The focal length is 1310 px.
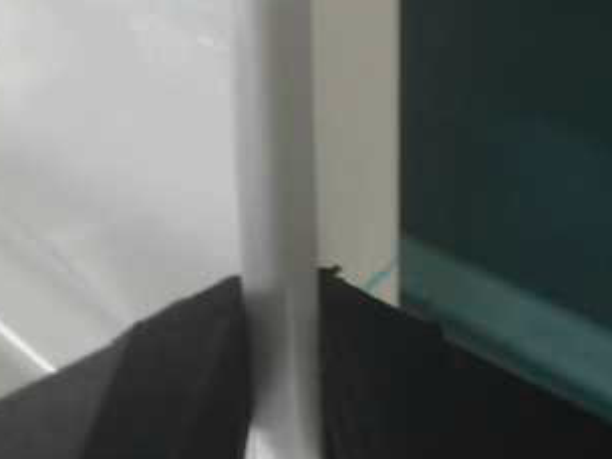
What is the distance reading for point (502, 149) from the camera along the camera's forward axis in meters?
0.21

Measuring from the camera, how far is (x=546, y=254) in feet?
0.68

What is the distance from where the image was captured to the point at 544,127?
199 millimetres

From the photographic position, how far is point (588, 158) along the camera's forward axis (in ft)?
0.64

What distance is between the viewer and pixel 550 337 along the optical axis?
21.1 centimetres

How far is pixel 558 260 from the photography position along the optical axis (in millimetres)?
205

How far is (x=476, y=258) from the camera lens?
8.64 inches

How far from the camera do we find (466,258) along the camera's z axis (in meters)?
0.22

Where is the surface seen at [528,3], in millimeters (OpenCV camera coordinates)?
(32, -33, 194)

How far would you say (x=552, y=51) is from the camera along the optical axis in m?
0.19

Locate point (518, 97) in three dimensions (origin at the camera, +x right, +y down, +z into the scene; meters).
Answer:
(0.032, -0.020, 0.201)
